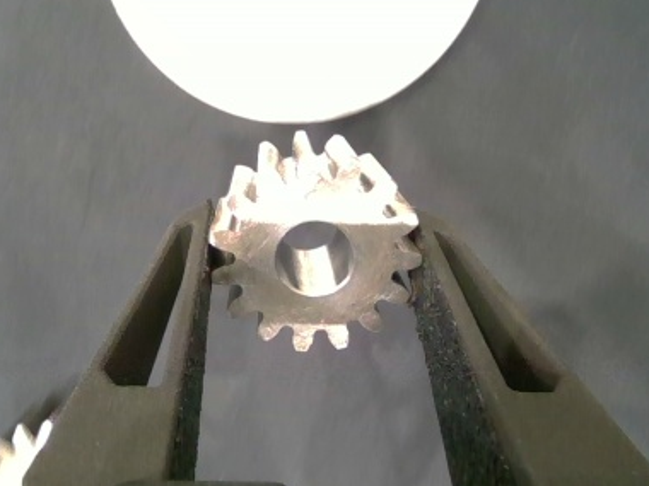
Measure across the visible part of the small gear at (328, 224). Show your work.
Real size ≈ 4.1 cm
Edge pixels: (245, 313), (382, 168)
Size in the image = √((382 - 245)² + (313 - 168)²) = 199 px
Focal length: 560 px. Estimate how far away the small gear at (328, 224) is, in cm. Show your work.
Distance from the camera = focal length · real size / size in the image = 560 · 4.1 / 199 = 11.5 cm
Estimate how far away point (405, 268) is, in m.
0.11
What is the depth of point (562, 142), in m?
0.21
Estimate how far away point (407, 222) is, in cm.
10.7
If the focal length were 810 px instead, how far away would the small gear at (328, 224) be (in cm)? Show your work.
Distance from the camera = focal length · real size / size in the image = 810 · 4.1 / 199 = 16.7 cm
